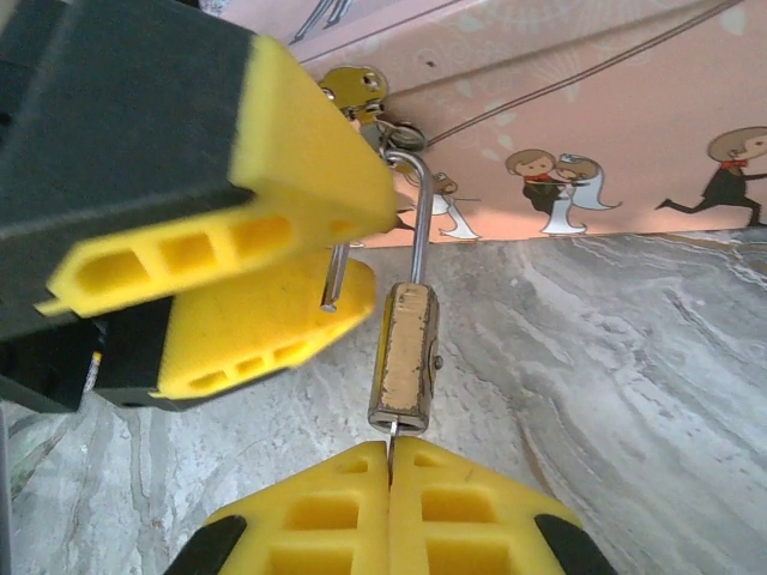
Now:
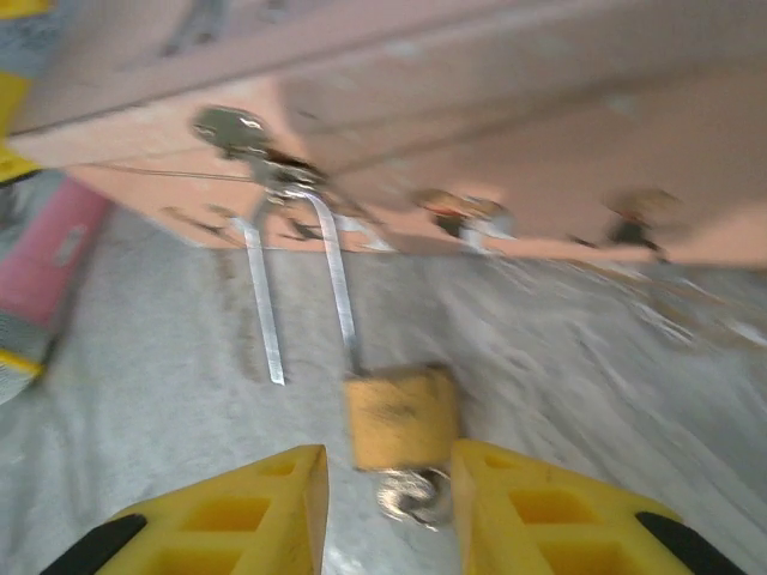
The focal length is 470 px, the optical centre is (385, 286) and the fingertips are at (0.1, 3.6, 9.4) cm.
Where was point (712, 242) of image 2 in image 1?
out of view
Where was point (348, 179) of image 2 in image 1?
[450, 141]
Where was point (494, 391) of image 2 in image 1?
[584, 354]
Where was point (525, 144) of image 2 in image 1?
[634, 81]
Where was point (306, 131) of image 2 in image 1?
[421, 84]
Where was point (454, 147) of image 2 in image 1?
[561, 91]
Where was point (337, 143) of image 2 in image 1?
[448, 96]
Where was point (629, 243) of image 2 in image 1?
[728, 204]
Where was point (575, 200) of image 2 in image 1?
[677, 149]
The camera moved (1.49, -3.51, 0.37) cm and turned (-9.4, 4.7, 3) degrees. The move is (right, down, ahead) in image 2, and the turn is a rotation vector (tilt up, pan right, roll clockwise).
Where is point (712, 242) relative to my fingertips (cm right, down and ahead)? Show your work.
Same point in image 1: out of view, so can't triangulate
Depth by eye ~ 10.7 cm
Right of the camera = (x - centre x) * depth / focal length = (712 - 385) * 10.7 / 470 = 7.4 cm
Down from the camera = (y - centre y) * depth / focal length = (242 - 286) * 10.7 / 470 = -1.0 cm
From the fingertips = (right, down, depth) - fingertips = (7.4, -1.0, 10.7) - (0.1, 3.6, 9.4) = (7.3, -4.6, 1.3) cm
If I closed now, would that point be between the fingertips? no
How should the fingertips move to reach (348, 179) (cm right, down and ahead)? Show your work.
Same point in image 1: (450, 141)
Lens distortion: small
With the camera's turn undone = (450, 141) rotated by (9.4, -4.7, -3) degrees = (404, 50)
Parallax in y = 50 - 179 = -129 px
Pixels from centre = 50 - 286 = -236 px
Depth = (focal length * move down - pixels from centre * move ahead) / parallax = (470 * (-3.51) - (-236) * 0.37) / (-129) = (-1649.7 - (-87.32)) / (-129) = -1562.38 / (-129) = 12.1 cm
Right of the camera = (x - centre x) * depth / focal length = (348 - 385) * 12.1 / 470 = -1.0 cm
Down from the camera = (y - centre y) * depth / focal length = (179 - 286) * 12.1 / 470 = -2.8 cm
From the fingertips = (right, down, depth) - fingertips = (-1.0, -2.8, 12.1) - (0.1, 3.6, 9.4) = (-1.1, -6.4, 2.7) cm
If I closed now, would that point be between the fingertips? no
